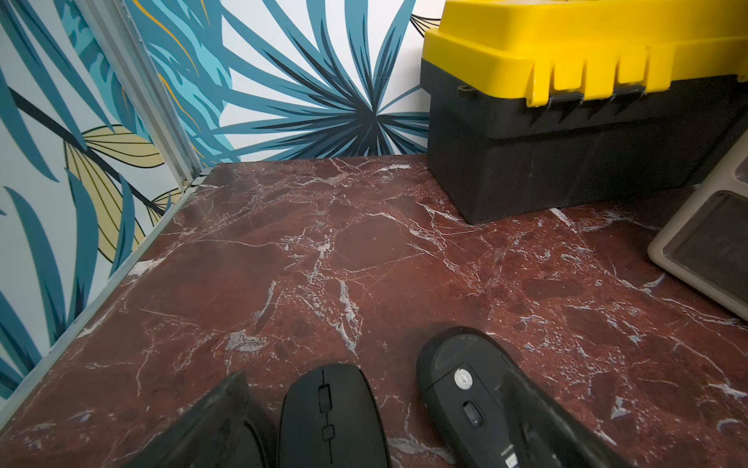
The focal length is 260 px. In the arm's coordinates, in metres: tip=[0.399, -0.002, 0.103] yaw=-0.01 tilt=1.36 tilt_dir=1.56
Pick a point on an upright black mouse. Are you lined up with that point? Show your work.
Upright black mouse: pixel (331, 413)
Going straight down, the gripper lands at: (374, 440)
Gap right in the picture ≈ -0.024 m
Gap up in the picture ≈ 0.013 m
Picture right, in the arm's axes = (cos(yaw), sin(yaw)) = (cos(-0.01), sin(-0.01)) = (1.000, -0.010)
Picture up, in the arm's axes = (-sin(yaw), cos(yaw)) = (0.010, 1.000)
Move = gap right * picture right + gap up * picture up = -0.024 * (1.000, -0.010) + 0.013 * (0.010, 1.000) = (-0.024, 0.013) m
Goal = tip + move = (0.399, -0.002) + (-0.024, 0.013) = (0.375, 0.011) m
Length of the move = sqrt((-0.024)^2 + 0.013^2) = 0.027 m
Lined up (within 0.02 m)? 0.027 >= 0.02, so no
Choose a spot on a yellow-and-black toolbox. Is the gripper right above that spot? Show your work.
Yellow-and-black toolbox: pixel (567, 81)
Going straight down, the gripper lands at: (374, 440)
Gap right in the picture ≈ 0.136 m
Gap up in the picture ≈ 0.164 m
Picture right, in the arm's axes = (cos(yaw), sin(yaw)) = (cos(-0.01), sin(-0.01)) = (1.000, -0.010)
Picture up, in the arm's axes = (-sin(yaw), cos(yaw)) = (0.010, 1.000)
Move = gap right * picture right + gap up * picture up = 0.136 * (1.000, -0.010) + 0.164 * (0.010, 1.000) = (0.138, 0.163) m
Goal = tip + move = (0.399, -0.002) + (0.138, 0.163) = (0.537, 0.161) m
Length of the move = sqrt(0.138^2 + 0.163^2) = 0.214 m
Lined up (within 0.02 m)? 0.214 >= 0.02, so no
